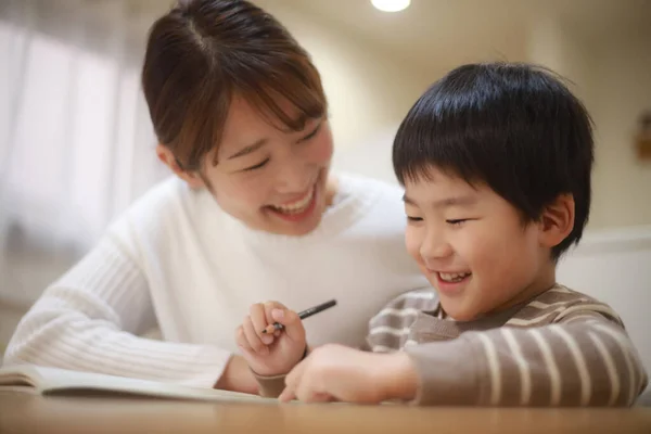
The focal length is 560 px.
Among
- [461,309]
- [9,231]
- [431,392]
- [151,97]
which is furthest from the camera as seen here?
[9,231]

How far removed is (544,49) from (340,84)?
0.63 metres

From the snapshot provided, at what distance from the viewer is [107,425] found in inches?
14.1

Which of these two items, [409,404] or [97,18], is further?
[97,18]

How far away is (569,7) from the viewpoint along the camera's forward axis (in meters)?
1.58

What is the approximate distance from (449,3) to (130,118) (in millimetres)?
880

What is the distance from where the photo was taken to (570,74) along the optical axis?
1877 mm

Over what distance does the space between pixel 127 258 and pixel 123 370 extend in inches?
9.2

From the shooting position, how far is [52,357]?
2.89 ft

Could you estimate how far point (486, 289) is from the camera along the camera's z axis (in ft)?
2.22

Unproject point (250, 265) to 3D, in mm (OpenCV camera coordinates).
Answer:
(-141, 91, 1048)

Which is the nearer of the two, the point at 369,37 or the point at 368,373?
the point at 368,373

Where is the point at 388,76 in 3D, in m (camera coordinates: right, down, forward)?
(0.16, -0.35, 1.37)

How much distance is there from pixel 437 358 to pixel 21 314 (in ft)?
3.67

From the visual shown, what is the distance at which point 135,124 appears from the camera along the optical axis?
152 cm

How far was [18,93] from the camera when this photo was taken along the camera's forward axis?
1312mm

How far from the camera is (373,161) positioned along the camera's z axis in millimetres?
1535

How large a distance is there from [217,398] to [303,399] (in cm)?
8

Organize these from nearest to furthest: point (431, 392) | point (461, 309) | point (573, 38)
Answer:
point (431, 392)
point (461, 309)
point (573, 38)

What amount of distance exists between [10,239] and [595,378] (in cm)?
123

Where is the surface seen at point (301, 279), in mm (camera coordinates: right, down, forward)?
(-45, 114, 1021)

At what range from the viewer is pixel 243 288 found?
1042 millimetres
